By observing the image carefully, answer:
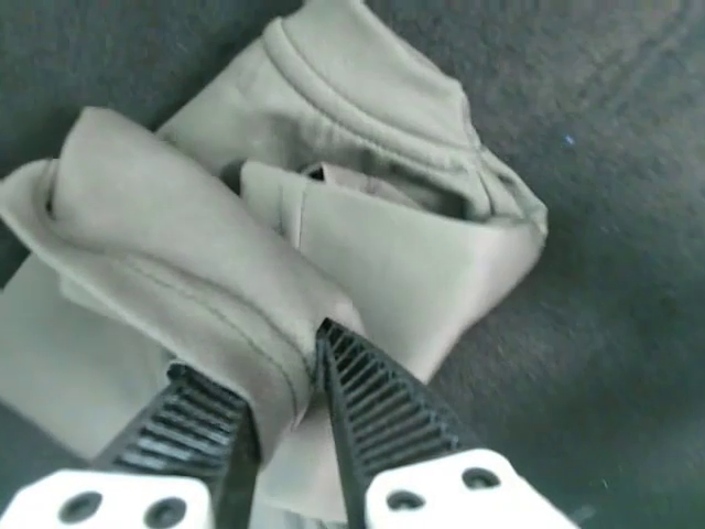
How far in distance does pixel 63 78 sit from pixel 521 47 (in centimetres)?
14.7

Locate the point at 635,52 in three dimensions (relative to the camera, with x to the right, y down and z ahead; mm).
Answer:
(88, -66, 156)

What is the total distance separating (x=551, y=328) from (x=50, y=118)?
18.6 cm

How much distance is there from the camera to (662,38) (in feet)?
0.507

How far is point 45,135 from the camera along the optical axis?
167mm

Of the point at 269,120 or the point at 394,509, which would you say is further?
the point at 269,120

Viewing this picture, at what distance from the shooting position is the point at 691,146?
0.532ft

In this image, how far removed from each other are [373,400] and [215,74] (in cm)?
12.1

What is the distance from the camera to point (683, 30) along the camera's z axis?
0.505 ft

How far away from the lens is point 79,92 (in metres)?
0.164

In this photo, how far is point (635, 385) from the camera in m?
0.182

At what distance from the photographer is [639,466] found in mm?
187

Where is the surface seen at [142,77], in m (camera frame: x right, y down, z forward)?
(-0.068, -0.061, 0.163)

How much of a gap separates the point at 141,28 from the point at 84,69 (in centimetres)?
2.4

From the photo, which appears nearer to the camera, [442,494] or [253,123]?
[442,494]

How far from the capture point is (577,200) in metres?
0.167
